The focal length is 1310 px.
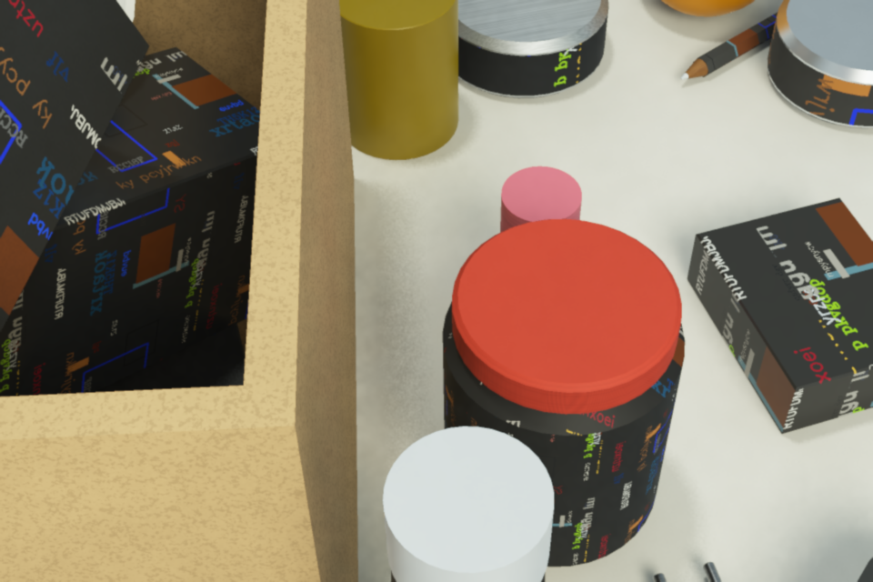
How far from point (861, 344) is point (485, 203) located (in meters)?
0.18

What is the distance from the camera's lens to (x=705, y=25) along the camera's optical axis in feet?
2.26

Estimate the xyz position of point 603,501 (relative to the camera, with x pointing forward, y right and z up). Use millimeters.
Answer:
(444, 57, -72)

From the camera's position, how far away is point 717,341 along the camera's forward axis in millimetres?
548

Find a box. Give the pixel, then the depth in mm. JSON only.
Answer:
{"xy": [794, 308], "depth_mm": 520}

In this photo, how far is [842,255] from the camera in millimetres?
538

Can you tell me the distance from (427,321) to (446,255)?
3.9cm

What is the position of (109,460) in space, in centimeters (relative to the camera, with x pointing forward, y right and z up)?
(25.9, -6.5, -3.4)

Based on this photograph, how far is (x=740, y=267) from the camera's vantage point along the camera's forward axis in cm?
53.5

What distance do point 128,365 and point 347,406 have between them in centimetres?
7.8

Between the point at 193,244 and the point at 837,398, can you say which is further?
the point at 837,398

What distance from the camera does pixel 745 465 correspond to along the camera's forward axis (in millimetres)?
507

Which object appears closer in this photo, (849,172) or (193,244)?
(193,244)

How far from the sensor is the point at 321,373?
0.33 m

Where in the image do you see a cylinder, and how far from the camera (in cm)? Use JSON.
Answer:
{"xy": [401, 75], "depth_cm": 58.5}

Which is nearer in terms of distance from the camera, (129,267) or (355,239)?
(129,267)

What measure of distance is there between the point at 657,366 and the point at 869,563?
10.5cm

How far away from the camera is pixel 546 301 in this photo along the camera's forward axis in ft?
1.38

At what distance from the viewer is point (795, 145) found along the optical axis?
0.63m
